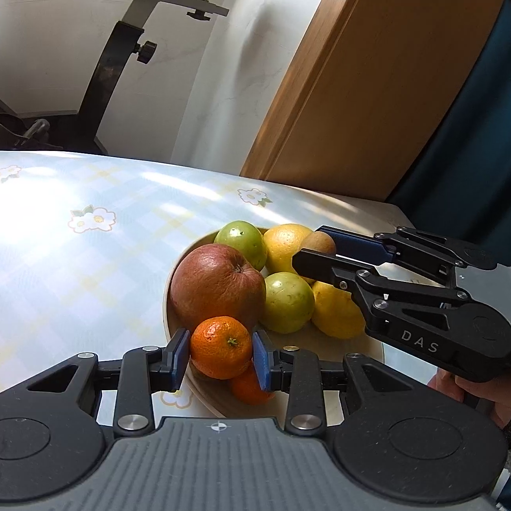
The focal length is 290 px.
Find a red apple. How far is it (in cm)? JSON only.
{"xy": [215, 281], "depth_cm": 17.4}
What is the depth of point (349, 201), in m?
0.462
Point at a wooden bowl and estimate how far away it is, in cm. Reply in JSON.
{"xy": [212, 392], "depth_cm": 16.8}
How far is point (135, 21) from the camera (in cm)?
41.8
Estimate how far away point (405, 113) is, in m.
0.374
